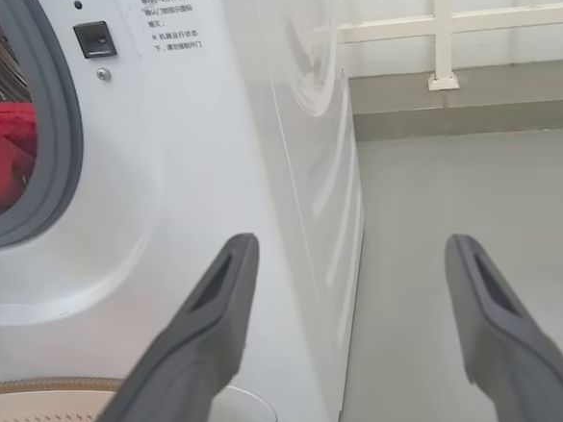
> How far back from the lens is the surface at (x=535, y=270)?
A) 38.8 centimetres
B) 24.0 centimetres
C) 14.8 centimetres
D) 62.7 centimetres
D) 62.7 centimetres
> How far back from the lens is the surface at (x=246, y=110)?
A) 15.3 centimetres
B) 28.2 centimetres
B) 28.2 centimetres
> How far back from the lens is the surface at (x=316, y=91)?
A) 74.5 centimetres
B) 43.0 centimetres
B) 43.0 centimetres
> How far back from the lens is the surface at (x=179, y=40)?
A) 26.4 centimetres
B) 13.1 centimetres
A) 26.4 centimetres
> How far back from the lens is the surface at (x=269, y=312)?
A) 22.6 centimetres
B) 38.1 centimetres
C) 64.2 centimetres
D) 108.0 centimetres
B) 38.1 centimetres
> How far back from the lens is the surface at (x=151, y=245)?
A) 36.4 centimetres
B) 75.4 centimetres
A) 36.4 centimetres
